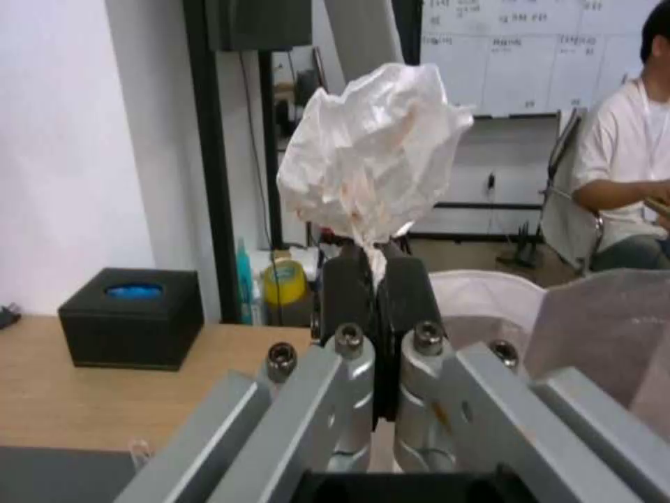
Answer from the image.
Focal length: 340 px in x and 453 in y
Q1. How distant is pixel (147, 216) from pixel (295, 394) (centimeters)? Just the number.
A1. 71.0

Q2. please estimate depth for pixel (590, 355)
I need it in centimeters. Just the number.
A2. 24.2

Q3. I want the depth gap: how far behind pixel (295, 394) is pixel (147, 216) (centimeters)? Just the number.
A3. 60.2

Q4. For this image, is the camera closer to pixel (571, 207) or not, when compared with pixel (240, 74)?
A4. no

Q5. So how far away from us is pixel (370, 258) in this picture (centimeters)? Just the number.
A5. 11.8

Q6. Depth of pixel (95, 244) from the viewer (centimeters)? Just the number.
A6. 68.5

